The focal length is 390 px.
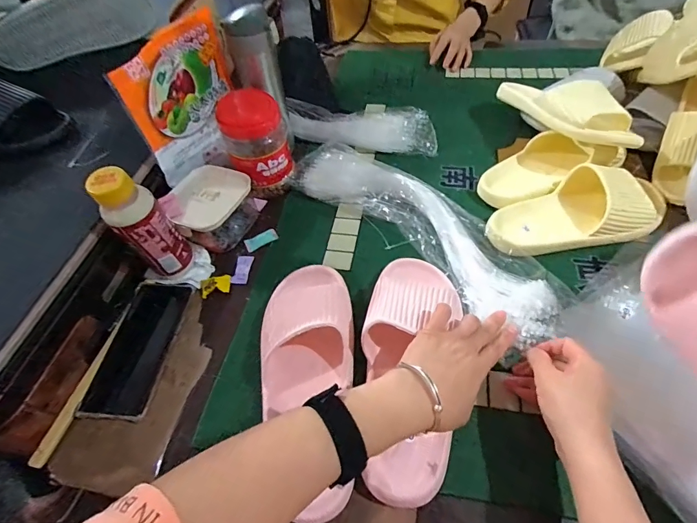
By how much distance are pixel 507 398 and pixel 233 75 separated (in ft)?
1.862

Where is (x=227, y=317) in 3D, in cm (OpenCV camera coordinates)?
(-15.1, 6.9, 49.2)

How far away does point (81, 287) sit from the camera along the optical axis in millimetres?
448

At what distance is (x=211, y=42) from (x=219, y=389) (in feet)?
1.489

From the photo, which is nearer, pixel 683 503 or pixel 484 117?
pixel 683 503

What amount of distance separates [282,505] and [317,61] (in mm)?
801

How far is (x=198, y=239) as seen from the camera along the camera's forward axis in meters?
0.530

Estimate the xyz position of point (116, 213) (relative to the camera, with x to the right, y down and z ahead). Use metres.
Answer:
(-0.248, -0.053, 0.419)

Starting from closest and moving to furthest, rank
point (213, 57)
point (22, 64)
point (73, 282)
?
point (73, 282) → point (213, 57) → point (22, 64)

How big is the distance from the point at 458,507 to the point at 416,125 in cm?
55.4

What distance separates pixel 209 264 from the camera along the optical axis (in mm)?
543

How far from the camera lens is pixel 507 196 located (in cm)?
55.0

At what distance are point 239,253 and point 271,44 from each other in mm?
297

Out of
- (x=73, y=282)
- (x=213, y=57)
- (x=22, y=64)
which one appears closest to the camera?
(x=73, y=282)

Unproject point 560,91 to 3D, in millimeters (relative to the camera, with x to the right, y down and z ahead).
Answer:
(299, -240, 529)

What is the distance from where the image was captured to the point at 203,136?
56.4 cm

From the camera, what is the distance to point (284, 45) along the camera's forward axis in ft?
2.570

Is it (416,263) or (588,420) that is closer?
(588,420)

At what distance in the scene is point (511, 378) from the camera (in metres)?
0.407

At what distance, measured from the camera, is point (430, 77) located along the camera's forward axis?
31.48 inches

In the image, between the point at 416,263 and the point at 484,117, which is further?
the point at 484,117

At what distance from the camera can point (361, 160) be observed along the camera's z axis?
1.864ft

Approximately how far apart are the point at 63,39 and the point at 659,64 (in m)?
0.957
